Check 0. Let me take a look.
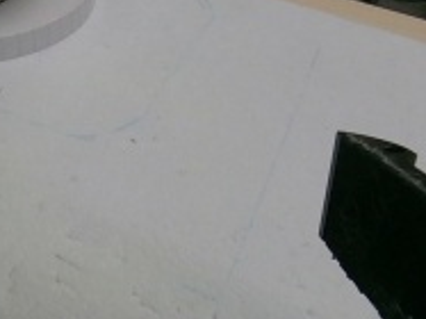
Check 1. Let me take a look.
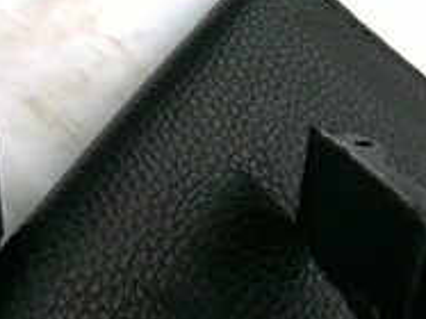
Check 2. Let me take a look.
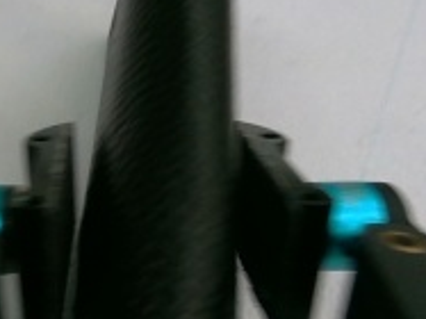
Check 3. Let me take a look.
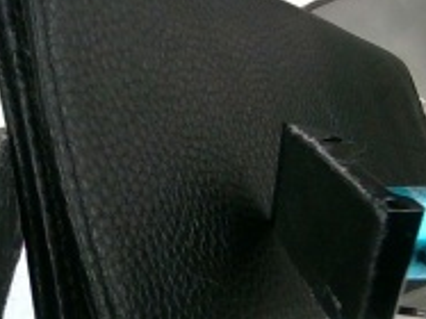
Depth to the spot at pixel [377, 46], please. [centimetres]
22.1 centimetres
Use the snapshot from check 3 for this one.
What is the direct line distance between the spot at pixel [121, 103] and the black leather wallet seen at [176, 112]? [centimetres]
1.4 centimetres
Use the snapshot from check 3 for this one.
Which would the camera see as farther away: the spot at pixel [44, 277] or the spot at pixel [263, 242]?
the spot at pixel [263, 242]
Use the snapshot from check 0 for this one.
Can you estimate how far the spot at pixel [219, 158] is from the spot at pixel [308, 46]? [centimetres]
12.7 centimetres
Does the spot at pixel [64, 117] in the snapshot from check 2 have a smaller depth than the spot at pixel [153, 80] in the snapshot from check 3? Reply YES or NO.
NO
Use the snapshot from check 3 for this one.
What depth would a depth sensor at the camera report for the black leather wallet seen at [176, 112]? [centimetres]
10.7 centimetres
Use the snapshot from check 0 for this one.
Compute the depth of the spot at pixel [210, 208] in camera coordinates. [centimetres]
22.4 centimetres
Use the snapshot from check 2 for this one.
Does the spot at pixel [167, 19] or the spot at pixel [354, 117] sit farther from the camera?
the spot at pixel [354, 117]
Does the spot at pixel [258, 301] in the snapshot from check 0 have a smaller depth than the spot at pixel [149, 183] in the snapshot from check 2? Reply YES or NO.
NO
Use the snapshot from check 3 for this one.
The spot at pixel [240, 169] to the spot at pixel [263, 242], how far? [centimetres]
1.8 centimetres
